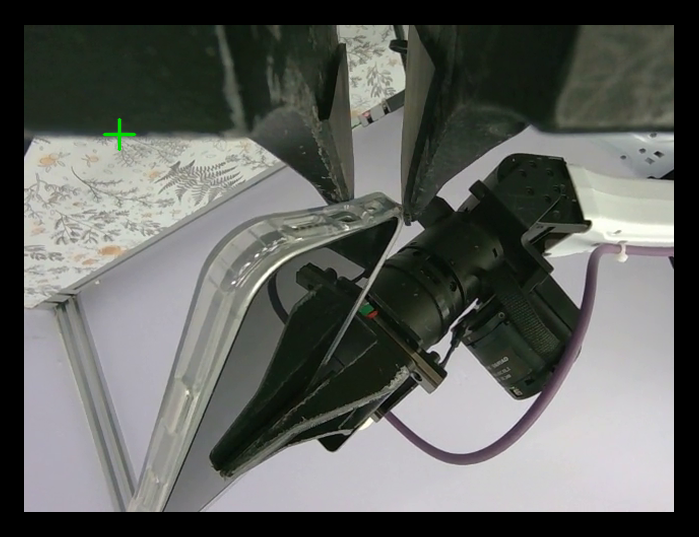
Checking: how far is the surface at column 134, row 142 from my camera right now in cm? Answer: ~50.1 cm
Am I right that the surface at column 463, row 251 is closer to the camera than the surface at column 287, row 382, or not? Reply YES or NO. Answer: NO
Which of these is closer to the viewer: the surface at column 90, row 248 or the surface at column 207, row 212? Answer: the surface at column 90, row 248
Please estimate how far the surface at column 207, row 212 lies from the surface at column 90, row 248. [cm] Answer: ~20.5 cm
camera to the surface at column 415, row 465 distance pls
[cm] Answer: ~64.7 cm
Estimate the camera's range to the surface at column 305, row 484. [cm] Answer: ~68.4 cm
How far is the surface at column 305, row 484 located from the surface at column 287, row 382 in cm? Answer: ~58.4 cm
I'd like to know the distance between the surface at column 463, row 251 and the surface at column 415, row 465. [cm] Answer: ~49.3 cm
